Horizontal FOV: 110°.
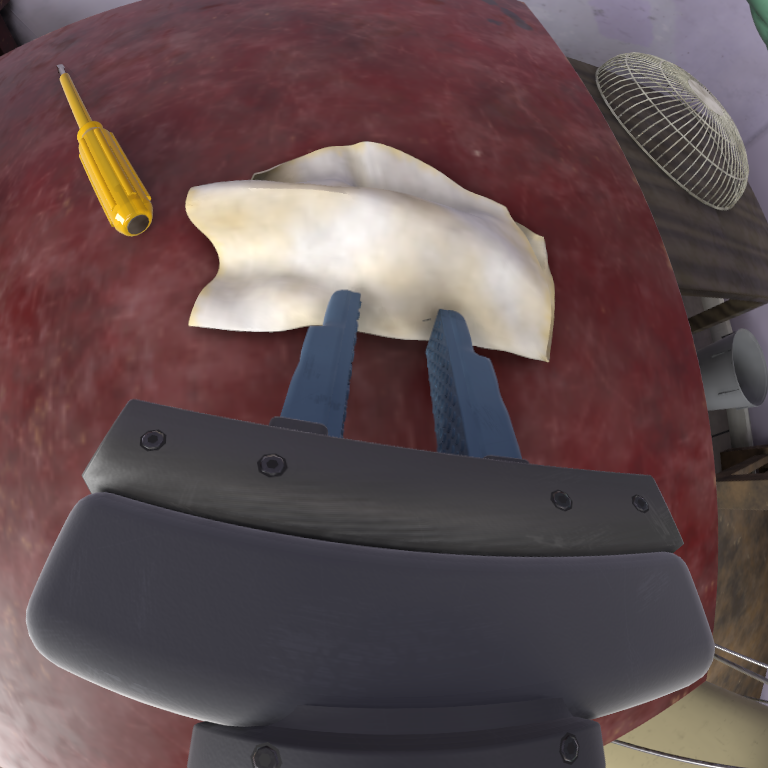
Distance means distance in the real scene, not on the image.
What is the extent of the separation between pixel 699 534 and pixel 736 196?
0.752 meters

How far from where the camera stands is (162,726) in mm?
113

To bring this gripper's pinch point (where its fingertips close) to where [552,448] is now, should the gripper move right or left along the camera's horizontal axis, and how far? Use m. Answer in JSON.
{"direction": "right", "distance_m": 0.070}

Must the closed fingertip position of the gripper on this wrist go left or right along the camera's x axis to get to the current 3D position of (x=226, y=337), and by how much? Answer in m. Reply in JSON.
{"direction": "left", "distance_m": 0.068}

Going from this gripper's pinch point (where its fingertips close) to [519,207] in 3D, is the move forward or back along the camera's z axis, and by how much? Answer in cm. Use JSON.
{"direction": "forward", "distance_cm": 3.7}

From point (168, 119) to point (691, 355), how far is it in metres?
0.337

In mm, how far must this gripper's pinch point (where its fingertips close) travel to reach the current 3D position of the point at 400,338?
9

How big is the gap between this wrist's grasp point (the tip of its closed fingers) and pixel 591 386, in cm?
10.1

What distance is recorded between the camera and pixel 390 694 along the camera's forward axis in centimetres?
3.6

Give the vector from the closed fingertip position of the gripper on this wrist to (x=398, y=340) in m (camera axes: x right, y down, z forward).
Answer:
(0.002, 0.006, 0.013)

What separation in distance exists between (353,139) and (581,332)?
15.3cm

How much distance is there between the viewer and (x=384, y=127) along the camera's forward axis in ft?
0.612

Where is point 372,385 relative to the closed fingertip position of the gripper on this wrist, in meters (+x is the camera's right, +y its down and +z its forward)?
(-0.009, 0.024, 0.007)

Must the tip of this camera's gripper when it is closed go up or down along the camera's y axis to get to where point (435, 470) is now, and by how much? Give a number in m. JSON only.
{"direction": "down", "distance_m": 0.038}

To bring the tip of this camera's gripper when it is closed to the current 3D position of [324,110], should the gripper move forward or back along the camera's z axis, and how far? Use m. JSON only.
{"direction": "forward", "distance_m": 0.033}

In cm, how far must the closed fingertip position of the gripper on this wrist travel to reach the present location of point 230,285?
7.0

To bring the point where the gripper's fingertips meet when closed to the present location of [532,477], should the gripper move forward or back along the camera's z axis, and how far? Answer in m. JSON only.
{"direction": "back", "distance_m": 0.082}

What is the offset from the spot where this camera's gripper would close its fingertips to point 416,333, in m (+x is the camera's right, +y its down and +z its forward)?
(0.008, 0.004, 0.002)

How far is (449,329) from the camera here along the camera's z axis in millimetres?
134

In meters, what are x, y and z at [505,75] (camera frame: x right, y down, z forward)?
(0.086, -0.219, 0.215)
